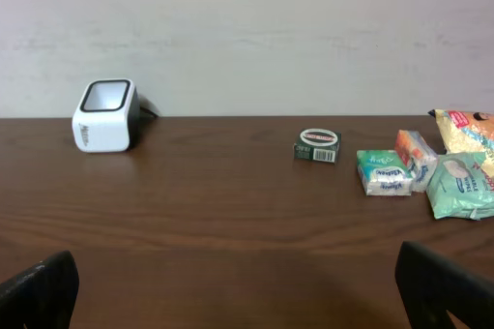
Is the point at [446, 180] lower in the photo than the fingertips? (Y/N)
N

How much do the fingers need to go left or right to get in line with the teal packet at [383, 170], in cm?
right: 18.8

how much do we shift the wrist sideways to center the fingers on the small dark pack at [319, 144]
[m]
right: 0.127

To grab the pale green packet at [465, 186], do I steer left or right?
right

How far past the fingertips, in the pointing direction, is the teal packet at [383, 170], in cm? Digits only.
27.8

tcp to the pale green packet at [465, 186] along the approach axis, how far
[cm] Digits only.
23.7

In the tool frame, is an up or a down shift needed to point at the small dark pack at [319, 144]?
down

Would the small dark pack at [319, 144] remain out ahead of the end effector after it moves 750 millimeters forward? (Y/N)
N

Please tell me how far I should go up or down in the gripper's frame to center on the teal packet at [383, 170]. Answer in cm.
down: 10.1

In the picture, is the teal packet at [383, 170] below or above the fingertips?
above

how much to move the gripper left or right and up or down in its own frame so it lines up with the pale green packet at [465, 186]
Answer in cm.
right: 26.3, down: 10.0

